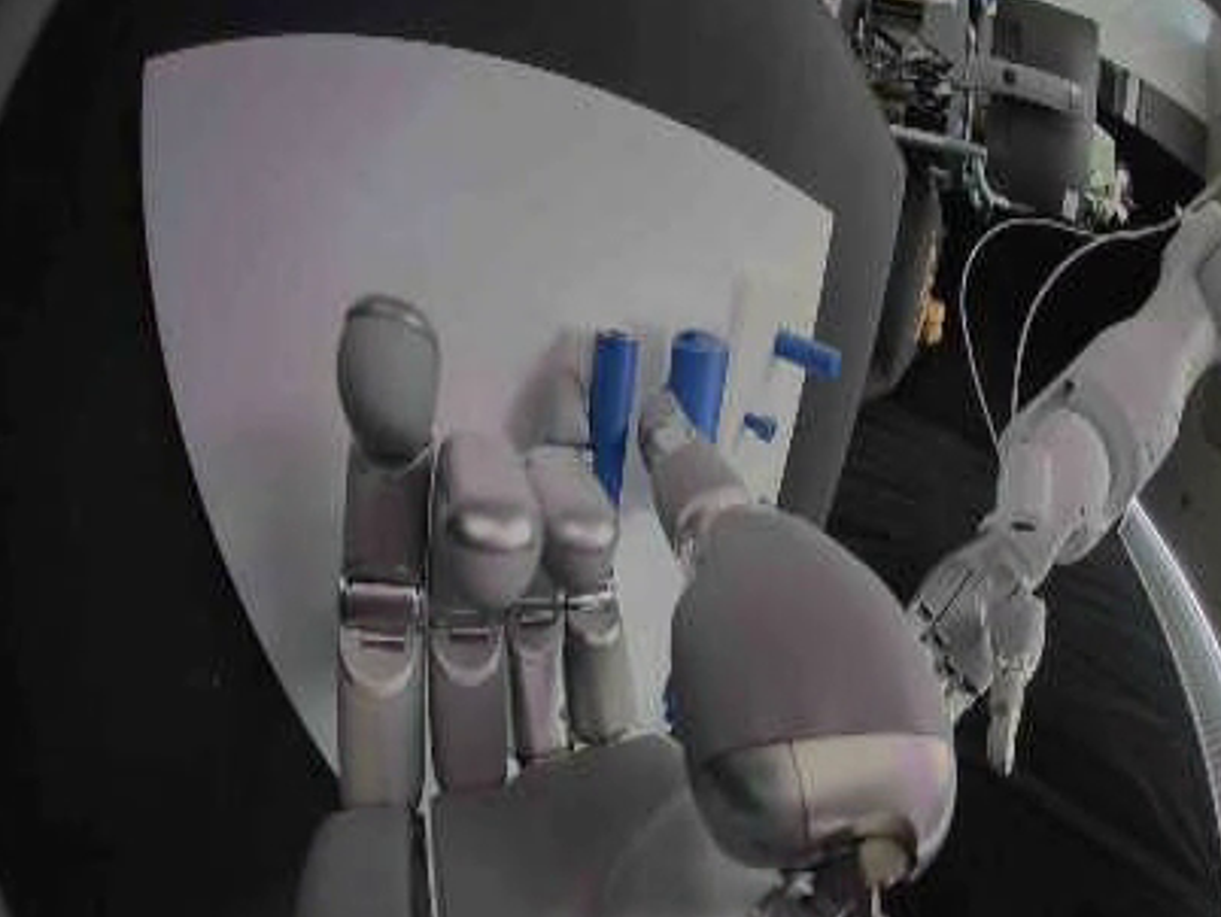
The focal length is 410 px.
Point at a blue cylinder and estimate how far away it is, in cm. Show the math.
Position in the image: (700, 359)
Edges: (668, 380), (723, 386)
Size in the image = √((723 - 668)² + (386 - 380)²) = 55 px
Actual size ≈ 2.2 cm
Distance from the camera = focal length × actual size / size in the image = 410 × 2.2 / 55 = 16.4 cm
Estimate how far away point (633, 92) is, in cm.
11.9
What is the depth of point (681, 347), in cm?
15.0
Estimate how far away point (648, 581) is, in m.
0.234
